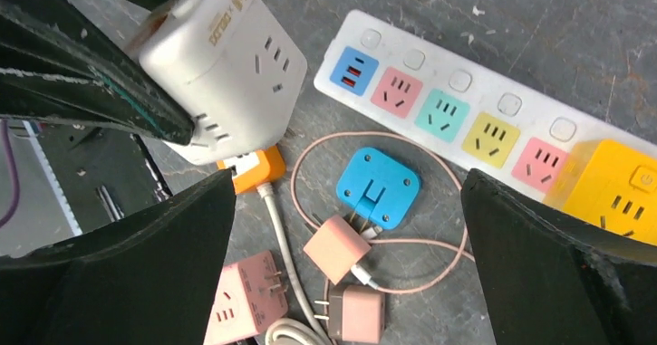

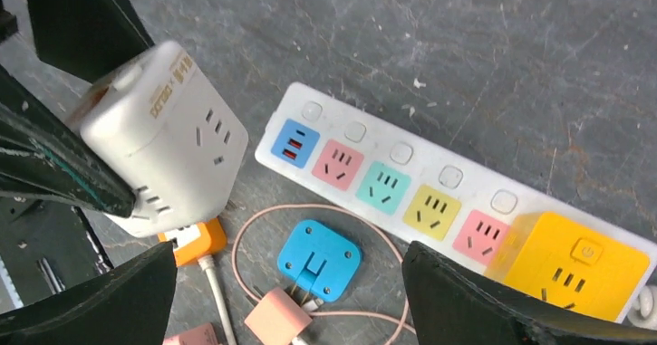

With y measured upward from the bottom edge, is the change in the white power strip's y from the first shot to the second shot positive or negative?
negative
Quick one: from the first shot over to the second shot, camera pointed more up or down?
up
